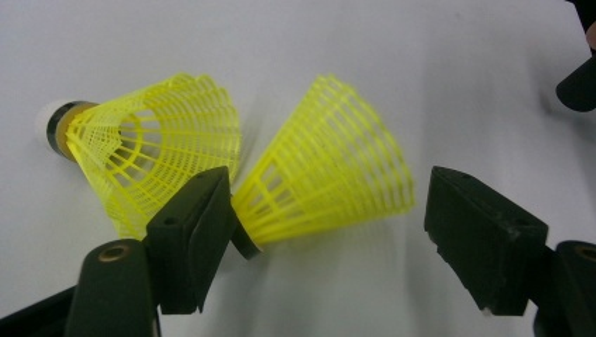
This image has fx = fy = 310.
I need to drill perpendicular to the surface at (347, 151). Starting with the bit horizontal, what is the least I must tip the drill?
65 deg
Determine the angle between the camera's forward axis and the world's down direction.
31 deg
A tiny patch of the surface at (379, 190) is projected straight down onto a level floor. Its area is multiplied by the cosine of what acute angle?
39 deg
